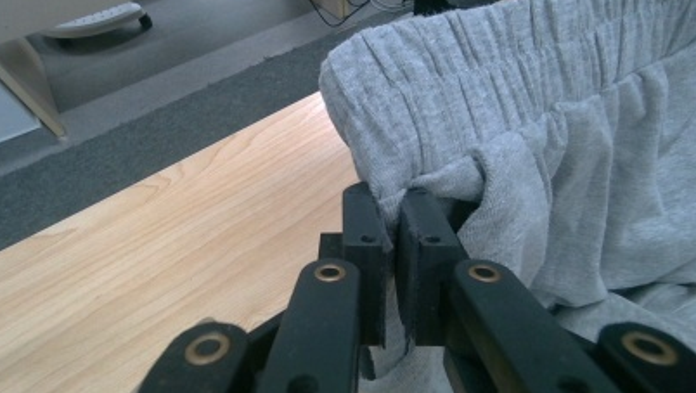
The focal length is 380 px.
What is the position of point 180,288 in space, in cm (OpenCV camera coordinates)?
(-12.2, 6.7, 27.3)

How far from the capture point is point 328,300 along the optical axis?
0.211ft

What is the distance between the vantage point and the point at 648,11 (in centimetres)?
17.2

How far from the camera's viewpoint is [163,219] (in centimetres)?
31.0

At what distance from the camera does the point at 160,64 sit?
145.6 cm

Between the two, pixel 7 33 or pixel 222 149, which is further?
pixel 7 33

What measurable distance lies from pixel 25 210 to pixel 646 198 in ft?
4.569

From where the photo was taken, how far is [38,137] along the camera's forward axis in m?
1.202

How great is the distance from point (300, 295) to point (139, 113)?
1.455m

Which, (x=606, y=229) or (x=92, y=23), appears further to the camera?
(x=92, y=23)

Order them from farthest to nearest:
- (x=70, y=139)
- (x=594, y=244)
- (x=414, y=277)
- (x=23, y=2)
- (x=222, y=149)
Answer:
(x=70, y=139) > (x=23, y=2) > (x=222, y=149) > (x=594, y=244) > (x=414, y=277)

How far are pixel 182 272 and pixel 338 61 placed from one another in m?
0.220

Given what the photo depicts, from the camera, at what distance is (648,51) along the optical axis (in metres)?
0.177

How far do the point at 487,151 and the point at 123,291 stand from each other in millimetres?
271

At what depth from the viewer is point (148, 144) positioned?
1197 mm

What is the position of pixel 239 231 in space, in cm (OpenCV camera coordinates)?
(-8.6, 2.8, 29.9)

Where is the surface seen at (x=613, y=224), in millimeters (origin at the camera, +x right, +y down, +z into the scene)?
(139, 14, 197)

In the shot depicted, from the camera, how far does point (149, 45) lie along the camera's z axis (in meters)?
1.535

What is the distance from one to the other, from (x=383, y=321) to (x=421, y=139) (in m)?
0.064

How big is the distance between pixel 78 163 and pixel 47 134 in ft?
0.582

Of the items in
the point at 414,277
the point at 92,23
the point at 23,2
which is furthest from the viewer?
the point at 92,23

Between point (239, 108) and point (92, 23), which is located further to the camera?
point (92, 23)

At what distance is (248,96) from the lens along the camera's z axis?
130.9 cm
